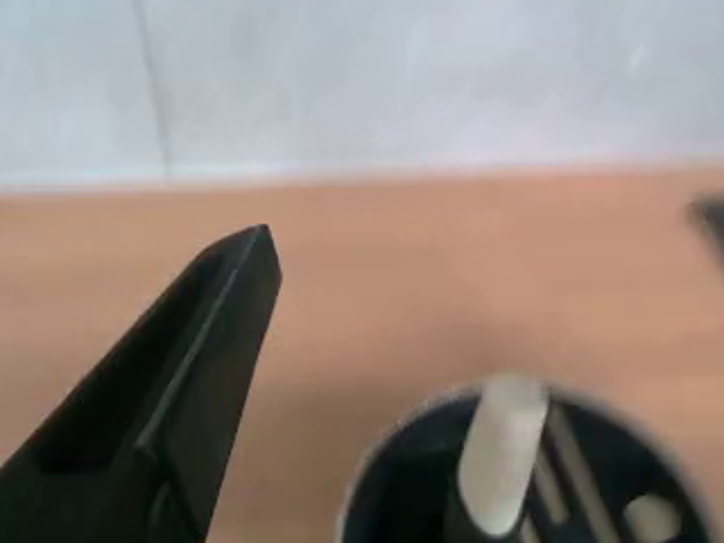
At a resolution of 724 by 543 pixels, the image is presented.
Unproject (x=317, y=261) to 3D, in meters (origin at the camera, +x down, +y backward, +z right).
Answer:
(-0.009, -0.592, -0.032)

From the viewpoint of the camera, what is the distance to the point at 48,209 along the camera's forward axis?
616 millimetres

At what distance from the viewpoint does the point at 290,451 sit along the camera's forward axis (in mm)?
467

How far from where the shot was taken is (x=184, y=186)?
2.130 feet

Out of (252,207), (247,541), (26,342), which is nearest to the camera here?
(247,541)

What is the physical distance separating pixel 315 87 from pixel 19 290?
268 millimetres

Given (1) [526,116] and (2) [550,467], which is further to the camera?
(1) [526,116]

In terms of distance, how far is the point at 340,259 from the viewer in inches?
23.47

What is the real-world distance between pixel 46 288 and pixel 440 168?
342mm

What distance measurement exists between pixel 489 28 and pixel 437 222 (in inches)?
6.68

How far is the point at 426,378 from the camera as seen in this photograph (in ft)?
1.68

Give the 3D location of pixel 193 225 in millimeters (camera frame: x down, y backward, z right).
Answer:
(-38, -614, -131)

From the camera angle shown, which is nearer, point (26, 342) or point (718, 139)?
point (26, 342)

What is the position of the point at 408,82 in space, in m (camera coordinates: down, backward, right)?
(-0.163, -0.628, 0.041)

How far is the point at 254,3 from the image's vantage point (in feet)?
1.85

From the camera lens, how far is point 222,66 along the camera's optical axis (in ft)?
1.96

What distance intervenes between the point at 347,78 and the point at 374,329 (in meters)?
0.22

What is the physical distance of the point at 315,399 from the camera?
1.629ft

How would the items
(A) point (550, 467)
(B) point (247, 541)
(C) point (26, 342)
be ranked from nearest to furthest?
1. (A) point (550, 467)
2. (B) point (247, 541)
3. (C) point (26, 342)

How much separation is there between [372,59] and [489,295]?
21.7cm

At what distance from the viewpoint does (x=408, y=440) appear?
0.26 m

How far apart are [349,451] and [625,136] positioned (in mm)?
442

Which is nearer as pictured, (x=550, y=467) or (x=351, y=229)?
(x=550, y=467)
